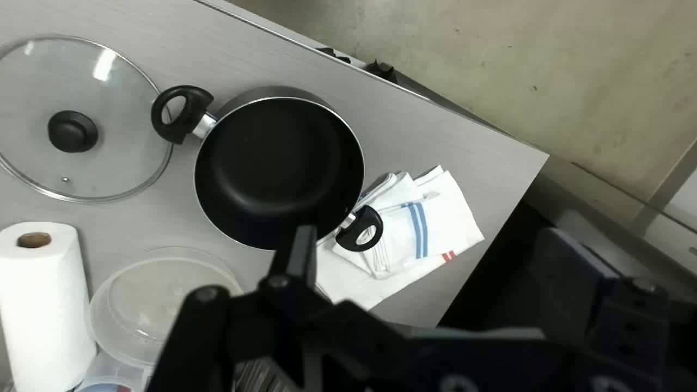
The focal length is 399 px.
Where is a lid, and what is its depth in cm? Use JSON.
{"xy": [117, 144], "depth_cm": 60.0}
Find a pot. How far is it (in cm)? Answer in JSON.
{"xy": [278, 163], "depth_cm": 65.3}
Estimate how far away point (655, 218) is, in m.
1.549
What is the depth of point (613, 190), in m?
1.679
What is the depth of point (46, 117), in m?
0.563
